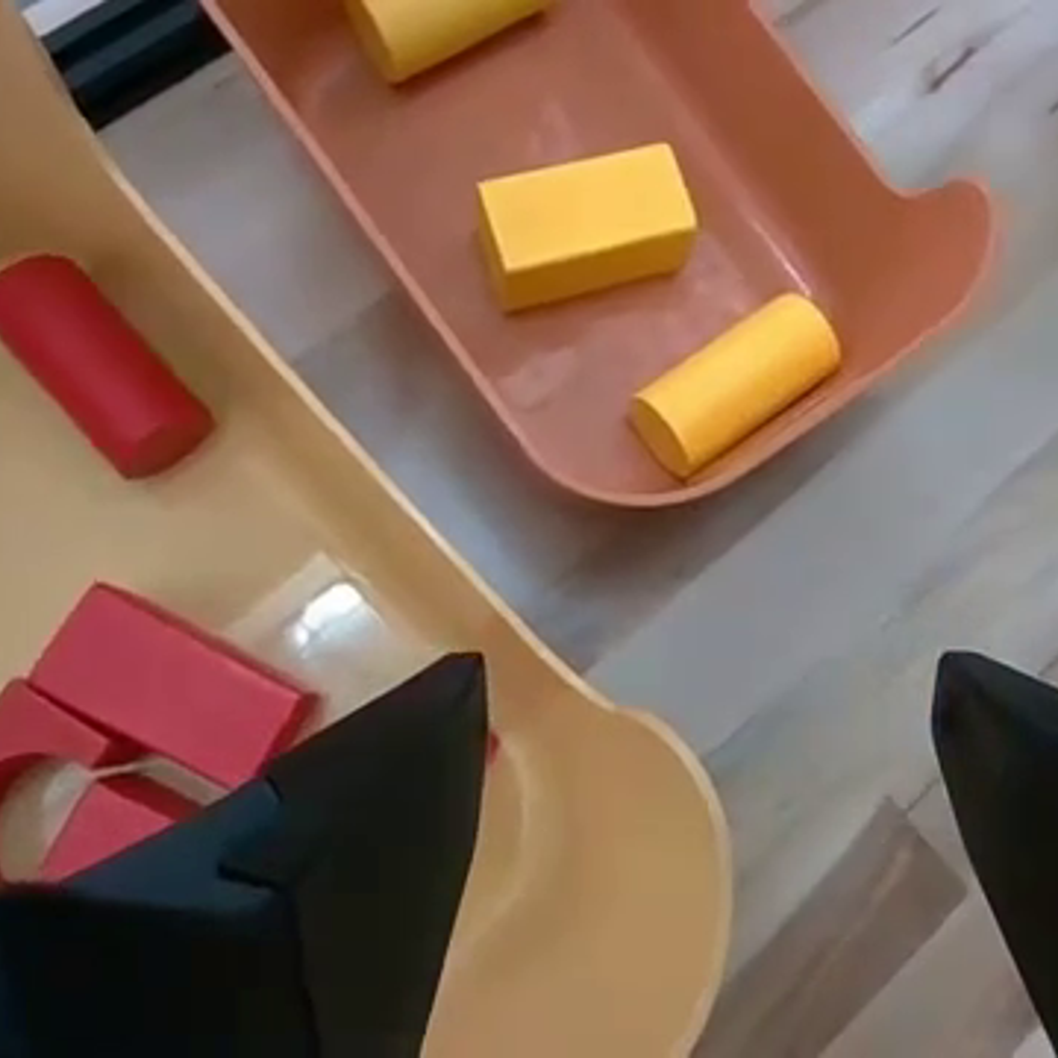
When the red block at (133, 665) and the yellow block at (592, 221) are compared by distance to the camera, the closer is the red block.
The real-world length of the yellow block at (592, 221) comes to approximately sixty-two millimetres.
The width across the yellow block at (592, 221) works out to thirty-six millimetres.
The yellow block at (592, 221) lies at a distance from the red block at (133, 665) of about one hundred seventy-three millimetres.
